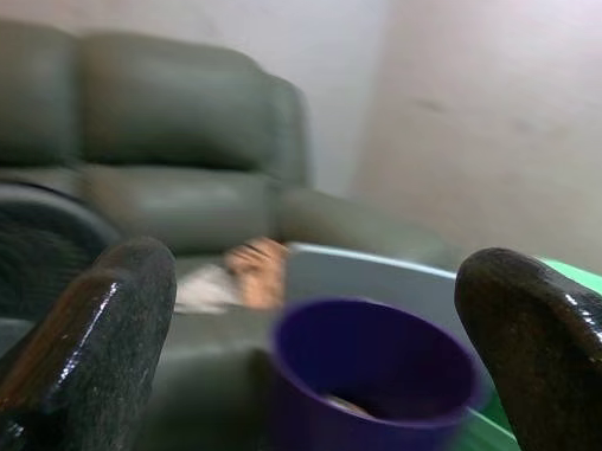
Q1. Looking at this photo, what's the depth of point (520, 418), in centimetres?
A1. 8.1

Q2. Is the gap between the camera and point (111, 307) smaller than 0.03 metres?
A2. Nope

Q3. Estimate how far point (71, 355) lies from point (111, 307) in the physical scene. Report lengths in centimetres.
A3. 1.1

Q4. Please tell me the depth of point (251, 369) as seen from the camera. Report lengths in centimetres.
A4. 87.0

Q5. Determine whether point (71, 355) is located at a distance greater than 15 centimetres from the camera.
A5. Nope

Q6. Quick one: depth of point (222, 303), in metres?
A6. 1.035

